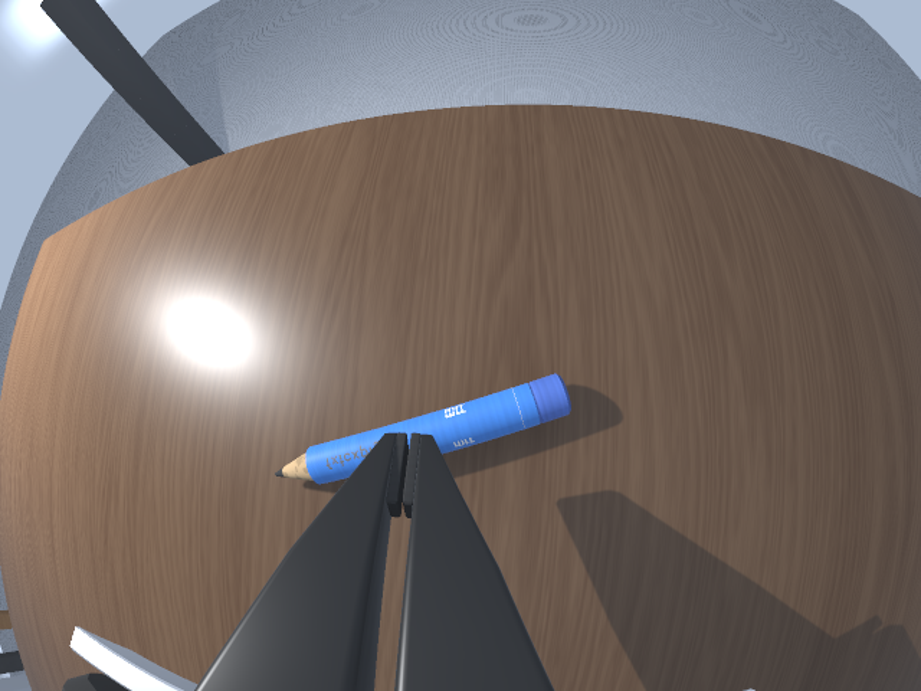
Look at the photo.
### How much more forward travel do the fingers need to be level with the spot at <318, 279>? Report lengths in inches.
~3.0 in

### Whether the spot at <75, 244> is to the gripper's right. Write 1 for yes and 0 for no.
0

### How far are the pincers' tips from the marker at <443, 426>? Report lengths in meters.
~0.020 m

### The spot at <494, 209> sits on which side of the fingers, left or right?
right

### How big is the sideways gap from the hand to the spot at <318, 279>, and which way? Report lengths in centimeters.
left 4.8 cm

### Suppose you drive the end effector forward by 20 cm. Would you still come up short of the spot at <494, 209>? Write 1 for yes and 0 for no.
0

